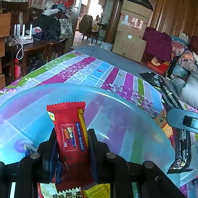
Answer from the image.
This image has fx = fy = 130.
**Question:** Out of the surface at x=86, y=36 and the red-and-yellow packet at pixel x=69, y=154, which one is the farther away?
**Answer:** The surface at x=86, y=36

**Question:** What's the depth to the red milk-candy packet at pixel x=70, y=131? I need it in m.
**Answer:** Roughly 0.097m

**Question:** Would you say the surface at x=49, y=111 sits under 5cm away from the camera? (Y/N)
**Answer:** N

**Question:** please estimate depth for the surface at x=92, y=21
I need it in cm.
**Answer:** Roughly 372.6cm

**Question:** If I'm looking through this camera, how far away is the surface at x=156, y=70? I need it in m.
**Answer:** Roughly 1.673m

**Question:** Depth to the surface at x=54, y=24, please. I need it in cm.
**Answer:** Roughly 144.2cm

